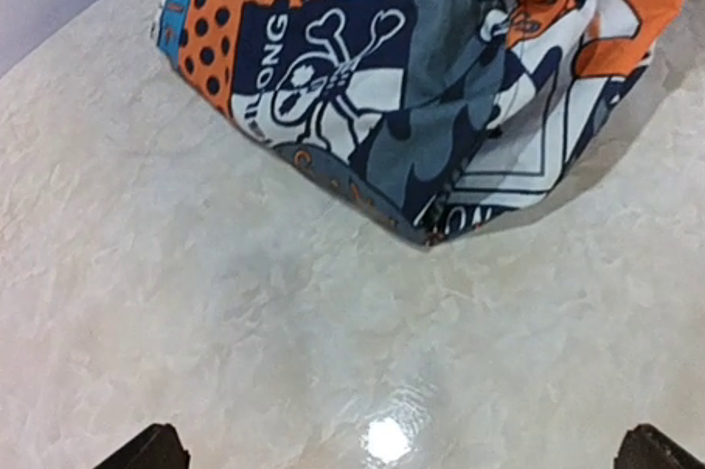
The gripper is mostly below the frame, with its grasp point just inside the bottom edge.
Question: Tell the distance of the fingers tips to the printed garment at (427, 39).
Answer: About 20.4 centimeters.

